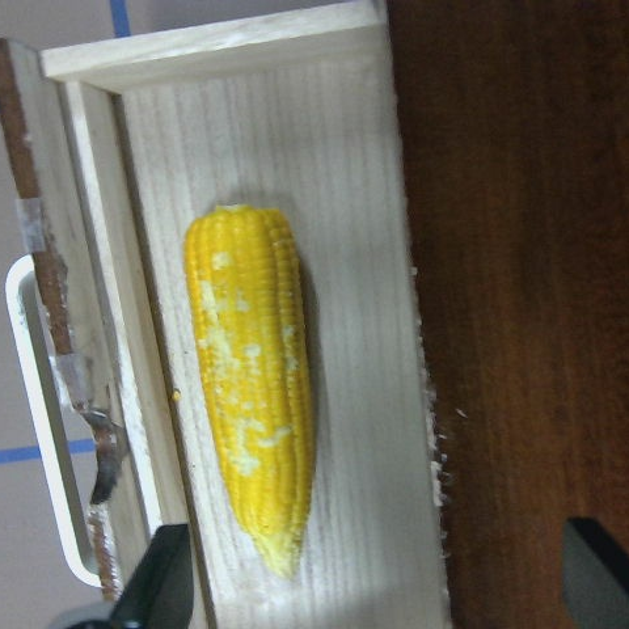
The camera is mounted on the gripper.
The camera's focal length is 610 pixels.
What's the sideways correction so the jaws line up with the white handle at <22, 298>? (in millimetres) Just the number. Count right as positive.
-149
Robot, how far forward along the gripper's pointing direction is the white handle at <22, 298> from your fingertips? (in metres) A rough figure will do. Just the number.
0.12
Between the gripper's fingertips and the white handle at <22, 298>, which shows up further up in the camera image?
the white handle at <22, 298>
